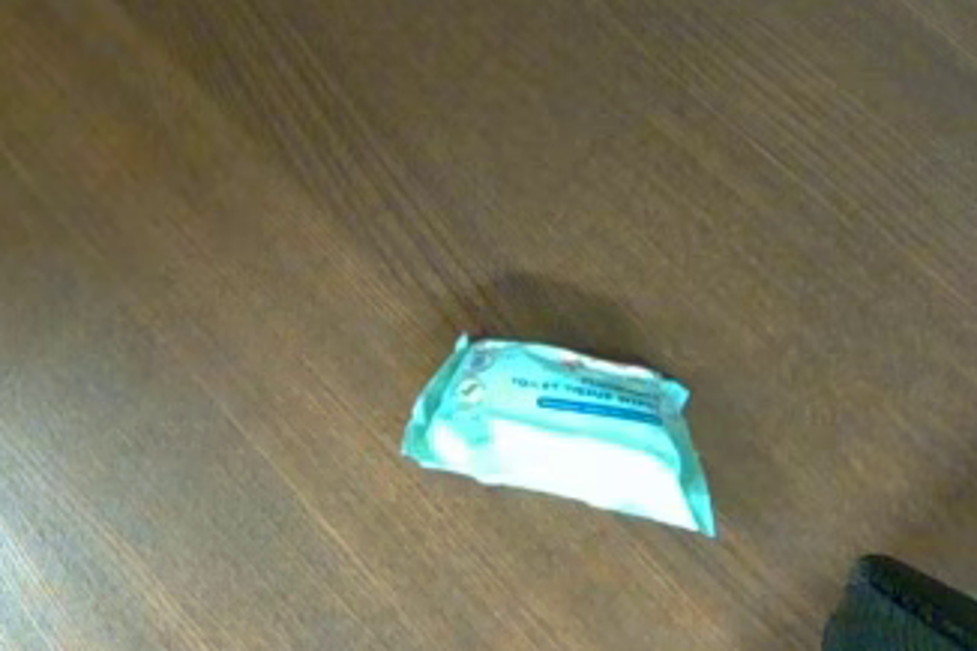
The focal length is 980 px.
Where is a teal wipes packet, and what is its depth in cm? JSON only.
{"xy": [552, 421], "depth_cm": 39.0}
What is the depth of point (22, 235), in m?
0.490
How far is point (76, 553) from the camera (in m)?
0.442
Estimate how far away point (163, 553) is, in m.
0.438
